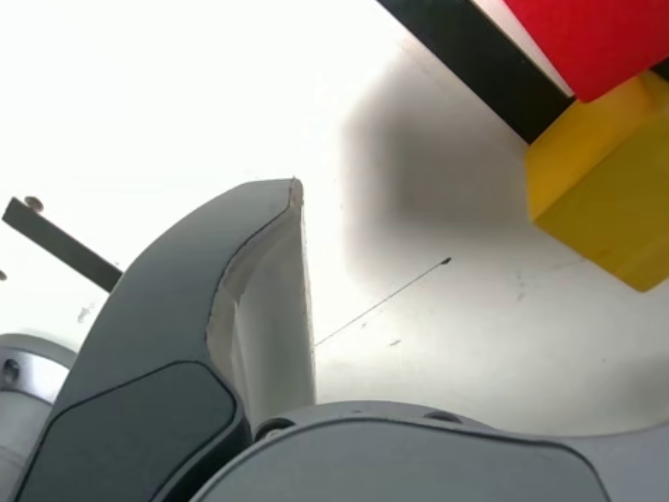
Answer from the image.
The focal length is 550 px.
Question: Which is closer to the camera if you compare the yellow cube at (648,184) and the point at (170,457)?
Answer: The point at (170,457).

Question: What's the depth to the narrow black strip at (60,242)?
Answer: Roughly 10.0 inches.

Question: Depth reading at the point at (491,211)?
Answer: Roughly 7.9 inches.

Question: In terms of depth, which comes first from the camera: the point at (364,245) or the point at (318,349)?
Answer: The point at (364,245).

Question: Estimate the real-world distance between the yellow cube at (648,184) and the point at (454,366).
Answer: Roughly 5.3 inches.

Question: Please report the distance between the lens and the point at (572,218).
Answer: Roughly 5.9 inches.

Question: Estimate the distance from the camera to the point at (454,366).
Answer: Roughly 10.0 inches.

